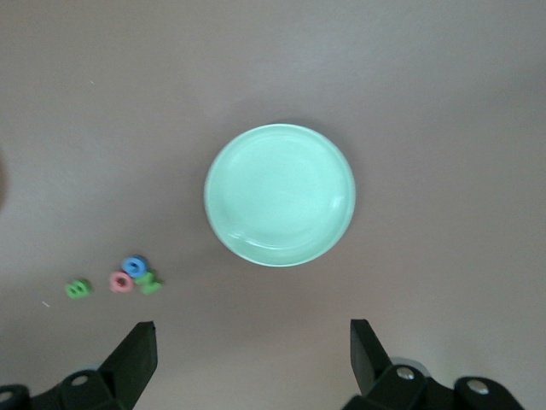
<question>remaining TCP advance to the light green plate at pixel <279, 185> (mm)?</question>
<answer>It's 304 mm.</answer>
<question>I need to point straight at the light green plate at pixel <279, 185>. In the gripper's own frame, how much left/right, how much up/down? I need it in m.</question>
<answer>Go 0.020 m to the right and 0.053 m up.</answer>
